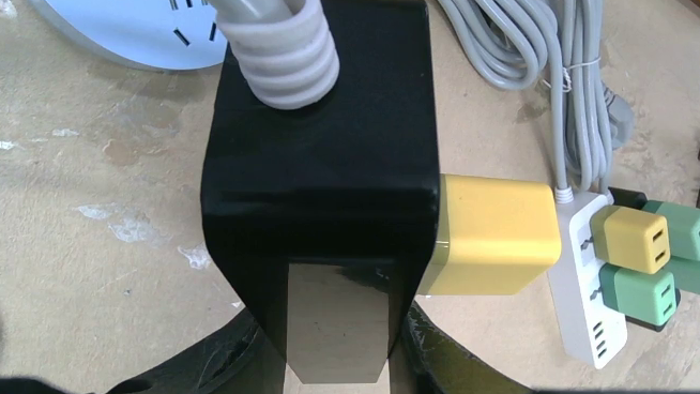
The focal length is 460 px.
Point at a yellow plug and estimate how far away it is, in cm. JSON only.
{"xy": [491, 235], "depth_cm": 12.2}
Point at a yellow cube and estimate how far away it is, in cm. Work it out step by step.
Pixel: (630, 239)
Edge pixels: (623, 267), (637, 210)
Size in pixels = √((637 - 623)² + (267 - 210)²) = 59 px
True size ≈ 4.4 cm
Depth = focal length × true size / size in pixels = 460 × 4.4 / 59 = 34.3 cm
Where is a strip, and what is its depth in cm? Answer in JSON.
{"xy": [588, 301], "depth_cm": 37.3}
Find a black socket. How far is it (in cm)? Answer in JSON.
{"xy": [325, 151], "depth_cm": 6.5}
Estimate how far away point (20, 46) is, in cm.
18.4
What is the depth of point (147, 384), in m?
0.072
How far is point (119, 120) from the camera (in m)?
0.206
